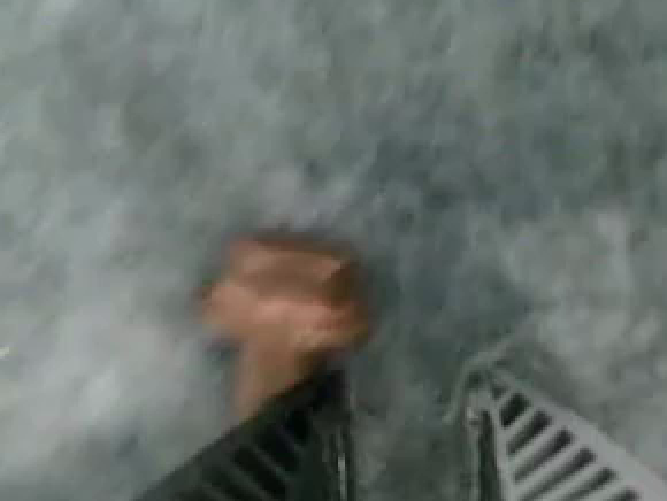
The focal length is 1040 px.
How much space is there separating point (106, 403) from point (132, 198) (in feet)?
0.083

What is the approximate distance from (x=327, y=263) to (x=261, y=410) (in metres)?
0.018

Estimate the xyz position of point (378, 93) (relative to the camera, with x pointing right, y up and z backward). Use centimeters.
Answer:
(0.5, 1.8, -11.6)

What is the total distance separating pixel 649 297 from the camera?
112 millimetres

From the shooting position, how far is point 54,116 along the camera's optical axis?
0.408ft

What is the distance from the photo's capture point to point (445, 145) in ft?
0.378

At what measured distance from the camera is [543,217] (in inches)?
4.47

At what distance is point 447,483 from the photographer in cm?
12.0

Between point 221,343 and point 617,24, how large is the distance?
0.058m

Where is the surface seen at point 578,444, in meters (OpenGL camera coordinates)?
(0.024, -0.019, -0.101)

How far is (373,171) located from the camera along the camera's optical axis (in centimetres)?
11.7

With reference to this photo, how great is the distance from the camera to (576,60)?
0.111 meters

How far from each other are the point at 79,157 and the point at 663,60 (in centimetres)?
6.8

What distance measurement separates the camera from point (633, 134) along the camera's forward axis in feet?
0.363

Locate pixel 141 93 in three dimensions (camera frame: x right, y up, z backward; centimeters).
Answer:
(-2.2, 1.8, -12.2)

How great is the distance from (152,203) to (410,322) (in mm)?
33

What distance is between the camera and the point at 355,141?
0.385 ft

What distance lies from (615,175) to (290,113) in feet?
0.121
